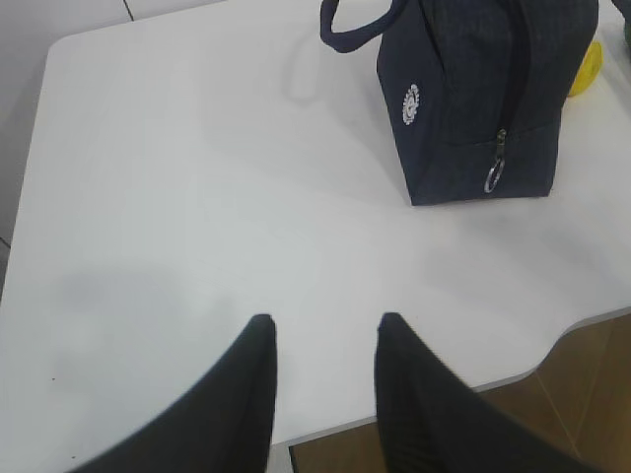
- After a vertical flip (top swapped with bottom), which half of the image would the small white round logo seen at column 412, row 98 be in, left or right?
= right
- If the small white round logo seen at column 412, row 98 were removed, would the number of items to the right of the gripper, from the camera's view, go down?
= yes
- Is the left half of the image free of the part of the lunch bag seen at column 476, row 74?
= yes
